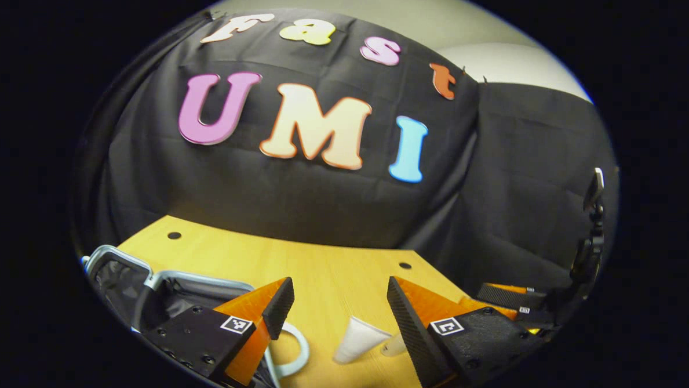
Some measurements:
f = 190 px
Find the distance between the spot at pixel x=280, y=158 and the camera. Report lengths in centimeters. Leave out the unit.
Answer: 56.7
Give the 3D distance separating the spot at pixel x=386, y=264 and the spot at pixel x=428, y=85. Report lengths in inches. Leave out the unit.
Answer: 35.0
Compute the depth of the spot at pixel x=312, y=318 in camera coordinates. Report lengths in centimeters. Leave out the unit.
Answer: 30.9
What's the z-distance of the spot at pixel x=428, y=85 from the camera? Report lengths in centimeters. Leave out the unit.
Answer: 64.1
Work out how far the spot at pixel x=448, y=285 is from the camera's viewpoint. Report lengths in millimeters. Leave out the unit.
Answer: 524
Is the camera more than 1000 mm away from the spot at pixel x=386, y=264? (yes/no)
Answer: No.
